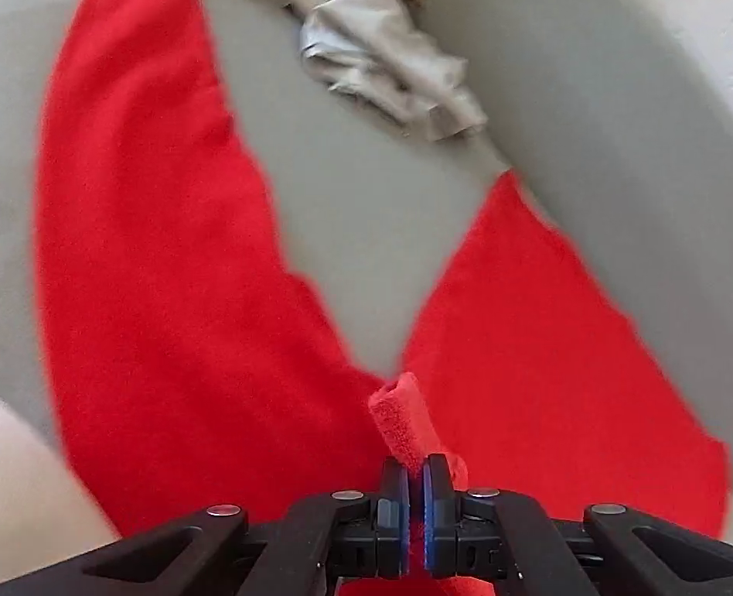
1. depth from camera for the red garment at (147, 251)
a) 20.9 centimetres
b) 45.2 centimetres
a) 20.9 centimetres
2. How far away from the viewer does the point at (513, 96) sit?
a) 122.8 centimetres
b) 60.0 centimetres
b) 60.0 centimetres
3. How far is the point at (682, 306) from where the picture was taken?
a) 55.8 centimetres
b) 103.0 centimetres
a) 55.8 centimetres
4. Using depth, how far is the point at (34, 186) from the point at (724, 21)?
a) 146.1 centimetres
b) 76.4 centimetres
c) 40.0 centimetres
b) 76.4 centimetres
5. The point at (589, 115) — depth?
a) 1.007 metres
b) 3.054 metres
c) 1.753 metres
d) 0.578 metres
d) 0.578 metres
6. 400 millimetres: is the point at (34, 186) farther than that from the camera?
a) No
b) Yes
a) No
